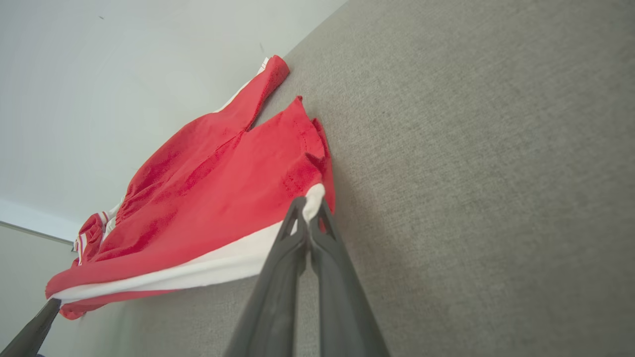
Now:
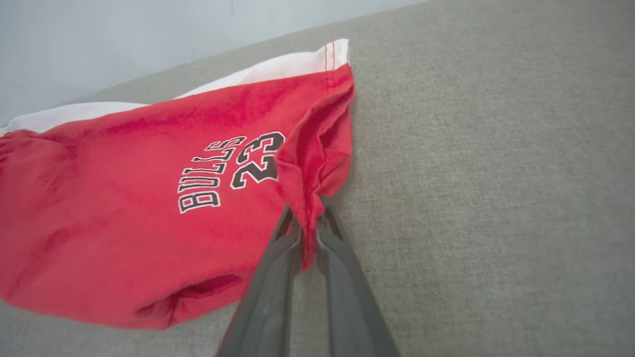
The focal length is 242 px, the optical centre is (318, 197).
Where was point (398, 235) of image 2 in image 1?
[399, 83]
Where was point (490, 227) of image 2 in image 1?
[462, 45]
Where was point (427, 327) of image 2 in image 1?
[431, 117]
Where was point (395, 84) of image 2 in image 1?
[379, 12]
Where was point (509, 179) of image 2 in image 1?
[471, 13]
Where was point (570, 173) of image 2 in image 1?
out of view
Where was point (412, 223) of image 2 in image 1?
[407, 73]
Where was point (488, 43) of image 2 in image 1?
out of view
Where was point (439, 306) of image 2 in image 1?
[436, 102]
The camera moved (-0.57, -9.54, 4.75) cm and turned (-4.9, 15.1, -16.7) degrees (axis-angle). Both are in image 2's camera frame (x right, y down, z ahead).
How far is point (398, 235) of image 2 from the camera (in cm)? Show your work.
Same point in image 1: (399, 83)
Lens distortion: small
With the camera's turn undone = (399, 83) rotated by (4.9, -15.1, 16.7) degrees = (366, 84)
Parallax in y = 84 − 235 = -151 px
Pixels from centre = 84 − 197 = -113 px
Depth = (focal length × move down − pixels from centre × move ahead) / parallax = (242 × (-9.54) − (-113) × 4.75) / (-151) = (-2308.68 − (-536.75)) / (-151) = -1771.93 / (-151) = 11.7 cm
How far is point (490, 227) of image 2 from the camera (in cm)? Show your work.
Same point in image 1: (462, 45)
Lens distortion: small
With the camera's turn undone = (462, 45) rotated by (4.9, -15.1, 16.7) degrees = (427, 73)
Parallax in y = 73 − 227 = -154 px
Pixels from centre = 73 − 197 = -124 px
Depth = (focal length × move down − pixels from centre × move ahead) / parallax = (242 × (-9.54) − (-124) × 4.75) / (-154) = (-2308.68 − (-589)) / (-154) = -1719.68 / (-154) = 11.2 cm
